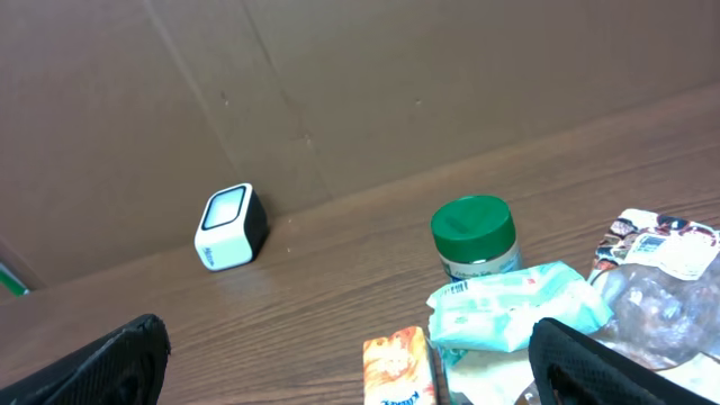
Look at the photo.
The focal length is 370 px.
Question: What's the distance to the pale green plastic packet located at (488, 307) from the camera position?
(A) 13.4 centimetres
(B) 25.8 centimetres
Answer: (B)

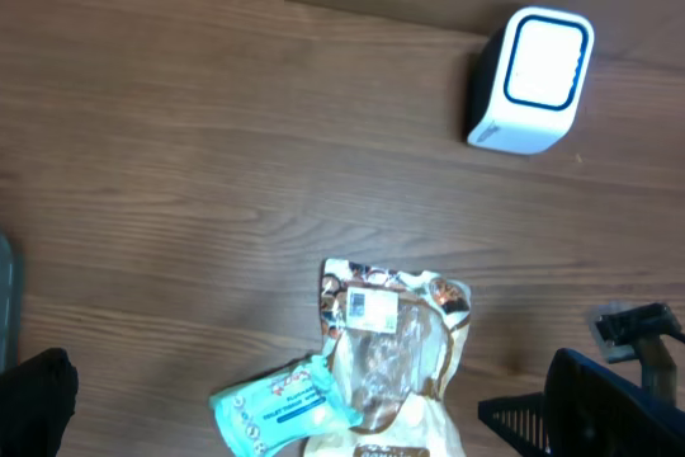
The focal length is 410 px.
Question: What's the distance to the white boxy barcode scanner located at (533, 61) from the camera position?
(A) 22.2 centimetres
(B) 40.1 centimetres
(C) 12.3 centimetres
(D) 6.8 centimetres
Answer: (B)

